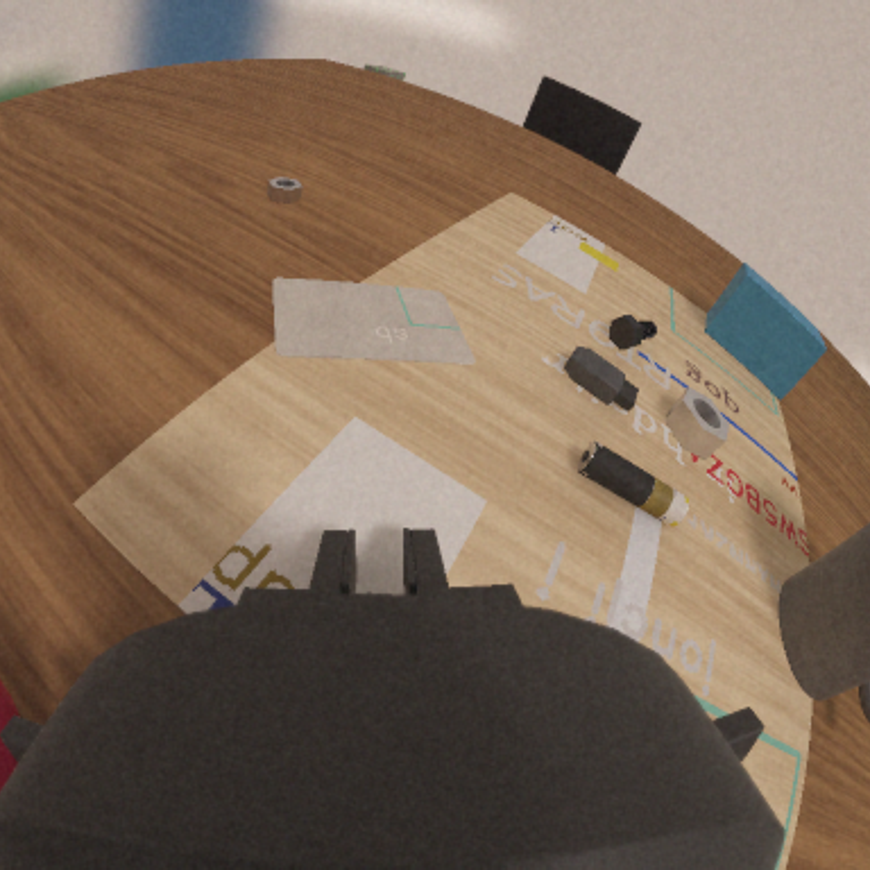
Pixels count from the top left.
Prompt: Relative to my gripper, is the bolt on the left or the right?
Response: That's right.

Prompt: Relative to my gripper, is the nut near (694, 429) on the left or the right?
Response: That's right.

Prompt: Relative to my gripper, is the mug on the left or the right?
Response: That's right.

Prompt: Relative to my gripper, is the block on the left or the right?
Response: That's right.

Prompt: Relative to my gripper, is the battery on the left or the right?
Response: That's right.

